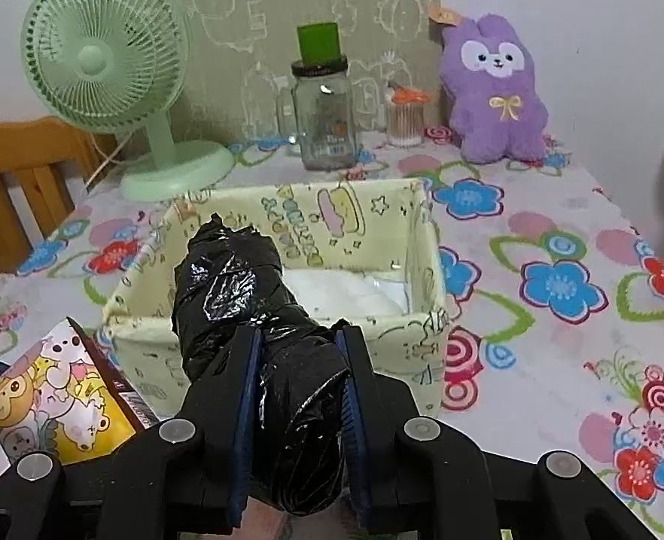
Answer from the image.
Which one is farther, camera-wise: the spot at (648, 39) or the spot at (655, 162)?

the spot at (655, 162)

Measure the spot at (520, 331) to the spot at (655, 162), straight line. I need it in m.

0.641 m

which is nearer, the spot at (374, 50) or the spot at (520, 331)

the spot at (520, 331)

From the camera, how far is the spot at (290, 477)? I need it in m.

0.105 m

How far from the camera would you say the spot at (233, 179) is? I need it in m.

0.610 m

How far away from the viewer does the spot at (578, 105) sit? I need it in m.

0.657 m

